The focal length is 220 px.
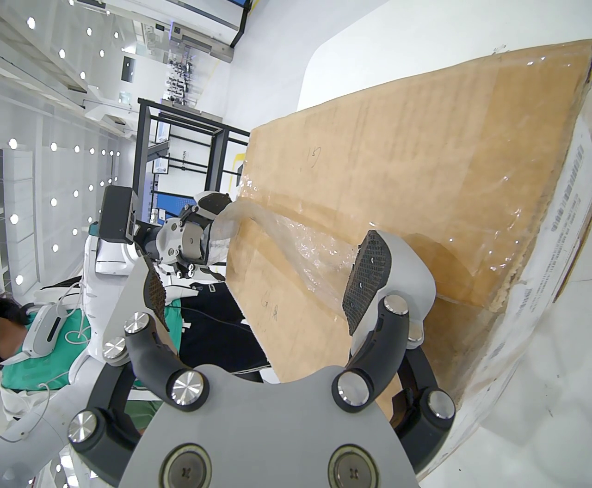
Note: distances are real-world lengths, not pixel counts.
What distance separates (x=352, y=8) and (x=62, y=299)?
2154 mm

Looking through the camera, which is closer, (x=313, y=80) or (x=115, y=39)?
(x=313, y=80)

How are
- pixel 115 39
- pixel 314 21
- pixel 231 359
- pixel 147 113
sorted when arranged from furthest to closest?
pixel 115 39 > pixel 314 21 > pixel 147 113 > pixel 231 359

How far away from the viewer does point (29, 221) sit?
3.577m

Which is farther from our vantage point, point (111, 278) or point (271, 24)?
point (271, 24)

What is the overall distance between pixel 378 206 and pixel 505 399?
21.3cm

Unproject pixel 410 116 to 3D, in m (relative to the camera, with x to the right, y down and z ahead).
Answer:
(0.065, -0.063, 0.106)

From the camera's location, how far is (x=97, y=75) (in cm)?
398.9

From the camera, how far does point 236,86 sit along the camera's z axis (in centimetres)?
345.1

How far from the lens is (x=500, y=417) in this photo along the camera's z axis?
0.170m

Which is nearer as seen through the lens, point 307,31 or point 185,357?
point 185,357

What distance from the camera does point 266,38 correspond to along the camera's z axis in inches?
100.52

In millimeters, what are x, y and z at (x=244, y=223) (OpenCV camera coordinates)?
(-52, -24, 308)

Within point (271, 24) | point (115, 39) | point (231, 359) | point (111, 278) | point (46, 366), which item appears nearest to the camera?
point (111, 278)

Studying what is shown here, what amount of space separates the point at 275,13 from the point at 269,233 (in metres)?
3.375

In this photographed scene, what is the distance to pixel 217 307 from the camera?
2.714ft

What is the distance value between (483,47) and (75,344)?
100.0 centimetres

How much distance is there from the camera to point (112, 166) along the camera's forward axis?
198.13 inches

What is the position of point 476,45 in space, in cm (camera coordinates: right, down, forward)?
(20.8, -20.7, 20.2)

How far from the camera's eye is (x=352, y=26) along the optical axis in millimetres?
362

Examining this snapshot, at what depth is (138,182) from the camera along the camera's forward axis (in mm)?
1020

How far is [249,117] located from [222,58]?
6.373 ft

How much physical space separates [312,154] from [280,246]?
0.089 m
